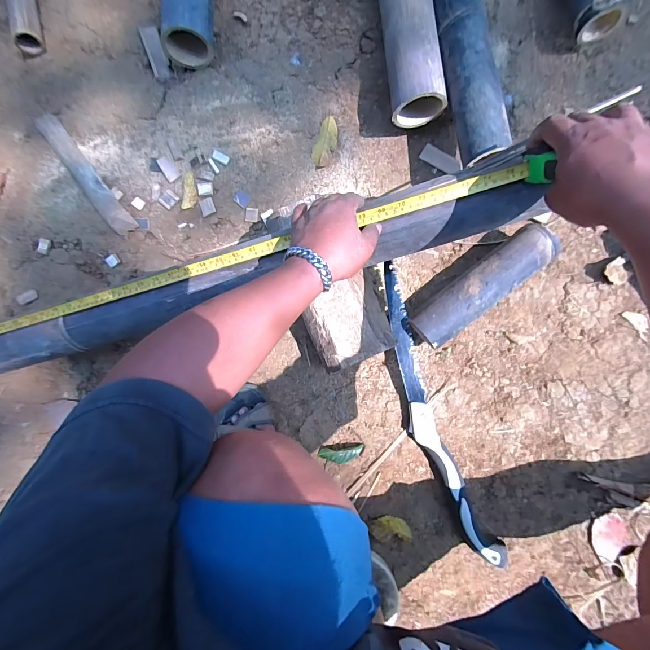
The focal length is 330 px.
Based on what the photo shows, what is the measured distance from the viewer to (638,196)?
0.823 feet

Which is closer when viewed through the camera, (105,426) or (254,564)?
(254,564)

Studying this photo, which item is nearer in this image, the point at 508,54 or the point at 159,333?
the point at 159,333

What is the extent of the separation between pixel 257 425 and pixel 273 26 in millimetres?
774

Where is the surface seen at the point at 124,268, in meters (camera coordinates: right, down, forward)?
(-0.404, -0.113, 0.663)

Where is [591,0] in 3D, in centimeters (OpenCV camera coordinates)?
(44.9, -54.7, 55.3)

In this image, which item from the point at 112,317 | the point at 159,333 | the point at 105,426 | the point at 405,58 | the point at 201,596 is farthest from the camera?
the point at 405,58

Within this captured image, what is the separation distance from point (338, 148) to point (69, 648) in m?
0.716

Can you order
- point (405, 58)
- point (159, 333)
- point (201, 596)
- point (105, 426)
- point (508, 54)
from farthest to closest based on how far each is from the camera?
point (508, 54) > point (405, 58) > point (159, 333) > point (105, 426) > point (201, 596)

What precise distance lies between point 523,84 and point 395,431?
0.705 m

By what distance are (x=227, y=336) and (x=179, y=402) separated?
66 mm

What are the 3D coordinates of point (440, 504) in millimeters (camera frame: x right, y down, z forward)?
(219, 342, 624)

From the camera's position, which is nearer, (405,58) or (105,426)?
(105,426)

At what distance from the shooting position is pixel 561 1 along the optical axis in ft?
2.019

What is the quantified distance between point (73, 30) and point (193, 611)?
1.045 metres

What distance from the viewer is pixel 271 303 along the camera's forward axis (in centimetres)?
31.1

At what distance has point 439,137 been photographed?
2.116 feet

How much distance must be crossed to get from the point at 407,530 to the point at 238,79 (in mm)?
935

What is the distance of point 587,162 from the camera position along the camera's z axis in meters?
0.288

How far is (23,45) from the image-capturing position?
67.5 centimetres

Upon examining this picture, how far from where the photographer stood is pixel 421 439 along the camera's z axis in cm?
60.1

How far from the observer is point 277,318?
317 millimetres

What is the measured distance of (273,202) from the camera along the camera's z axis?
0.652 m
